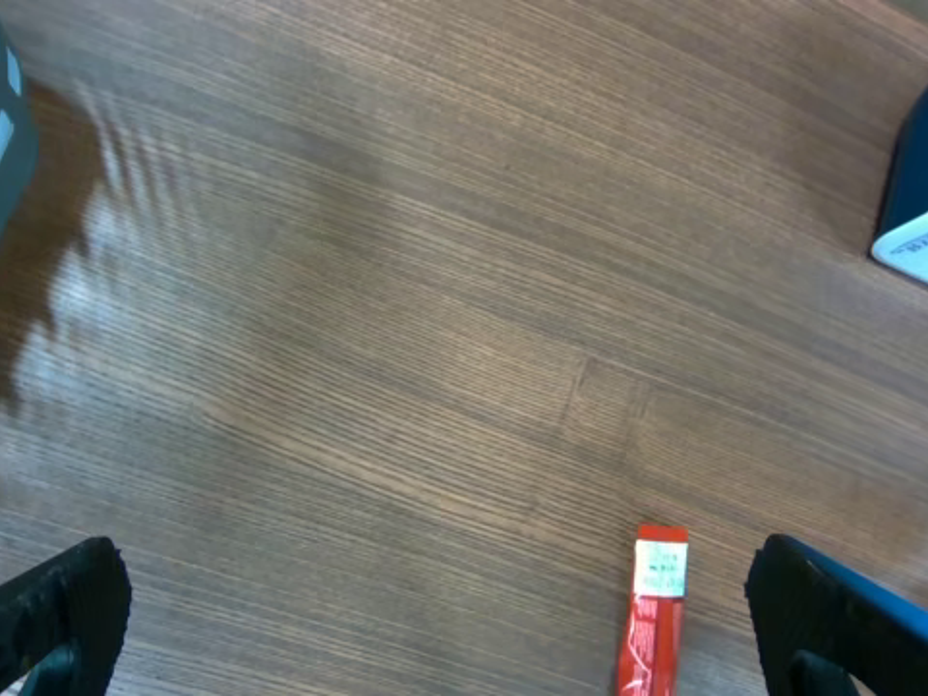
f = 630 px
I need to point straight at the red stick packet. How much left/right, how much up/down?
0.107 m right and 0.171 m down in the gripper's own frame.

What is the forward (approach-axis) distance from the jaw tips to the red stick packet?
The red stick packet is 0.151 m ahead.

